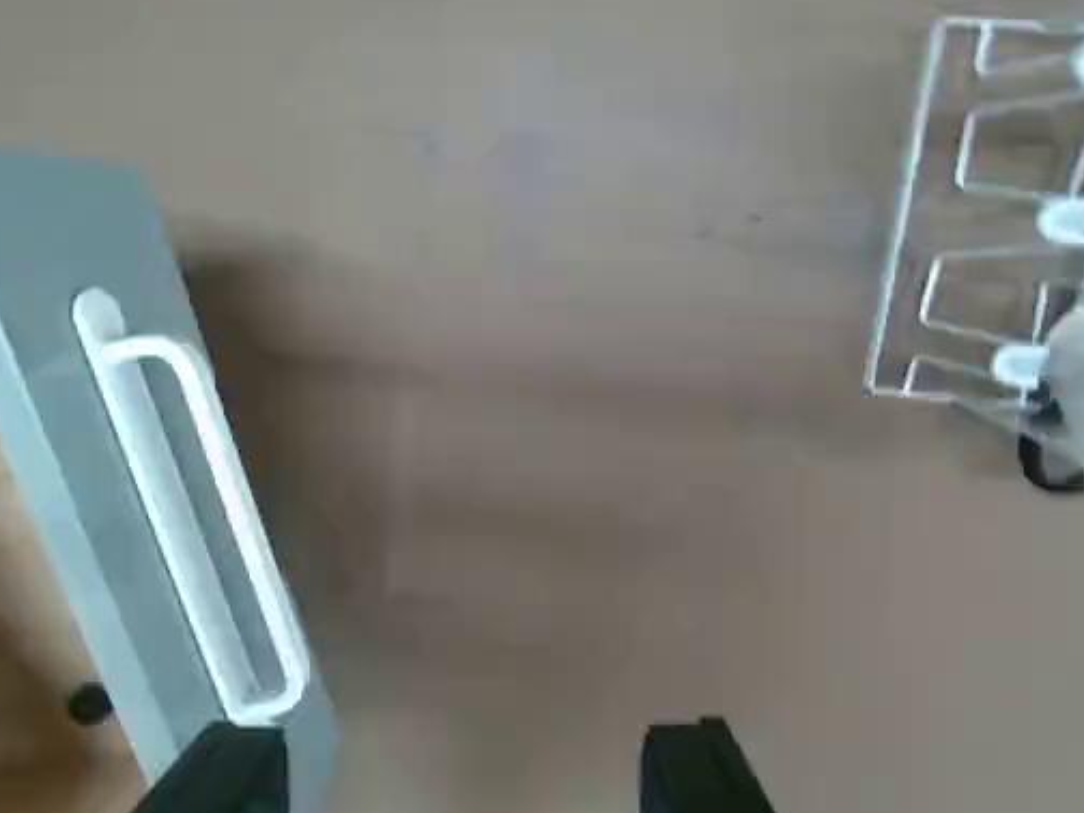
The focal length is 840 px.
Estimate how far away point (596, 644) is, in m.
0.626
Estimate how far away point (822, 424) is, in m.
0.569
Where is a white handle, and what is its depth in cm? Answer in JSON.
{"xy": [117, 349], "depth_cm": 30.9}
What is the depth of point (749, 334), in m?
0.554
